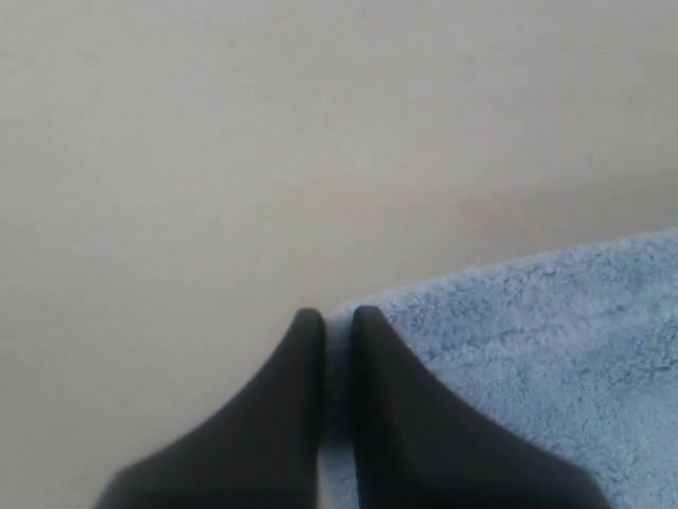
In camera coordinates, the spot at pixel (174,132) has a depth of 31 cm.
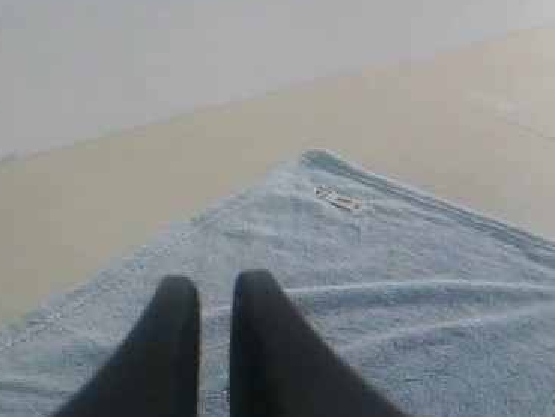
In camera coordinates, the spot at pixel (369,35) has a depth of 105 cm.
